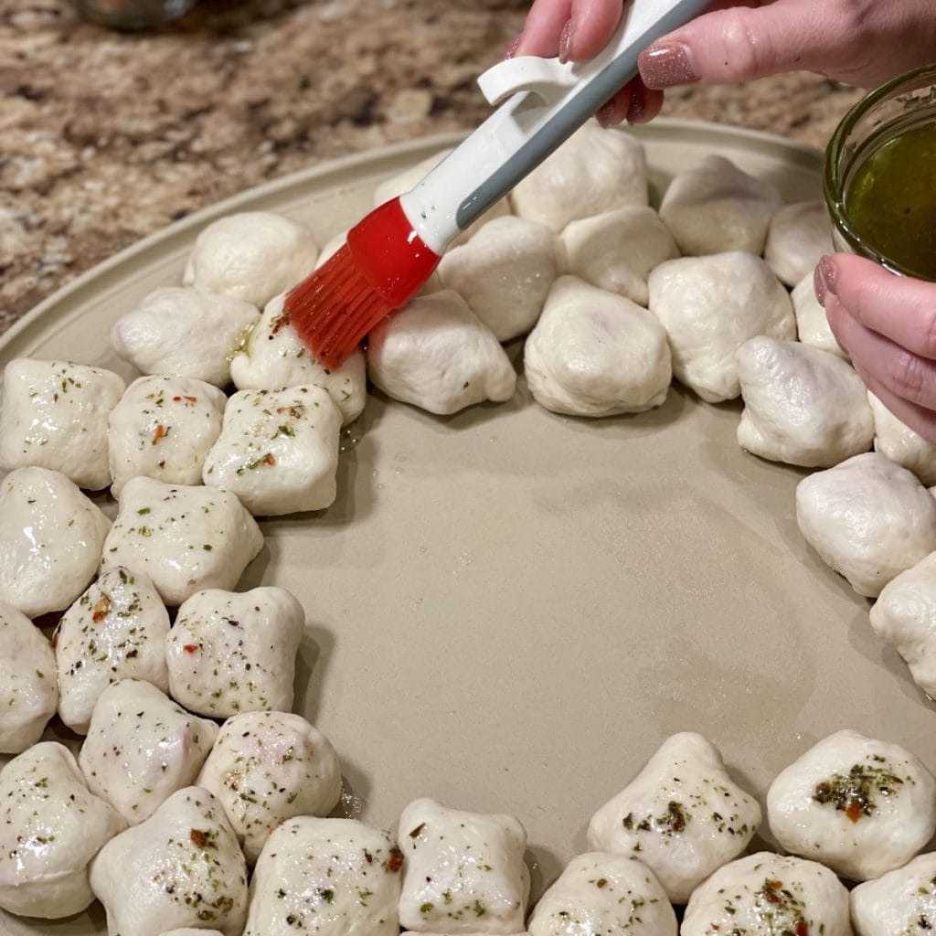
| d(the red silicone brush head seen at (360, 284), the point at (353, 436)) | 0.051 metres |
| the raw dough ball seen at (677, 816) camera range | 0.478 metres |
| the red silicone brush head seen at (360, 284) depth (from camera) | 0.558 metres |
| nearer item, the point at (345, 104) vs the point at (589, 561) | The point at (589, 561) |
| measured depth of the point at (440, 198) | 0.543 metres |
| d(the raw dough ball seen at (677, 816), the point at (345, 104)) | 0.355 metres |
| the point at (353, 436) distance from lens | 0.578 metres |
